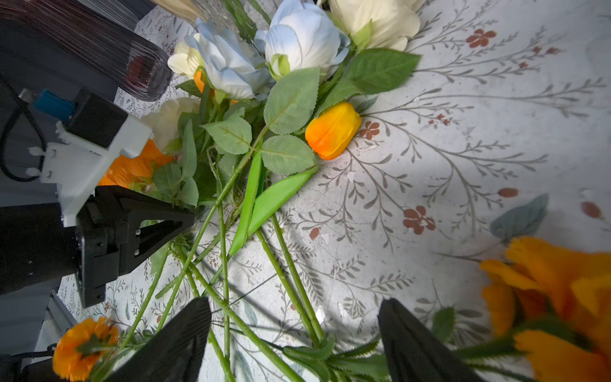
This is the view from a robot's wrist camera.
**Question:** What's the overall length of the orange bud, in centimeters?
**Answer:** 4.4 centimetres

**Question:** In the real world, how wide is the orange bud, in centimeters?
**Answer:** 3.1 centimetres

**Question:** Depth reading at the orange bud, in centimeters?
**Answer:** 16.6 centimetres

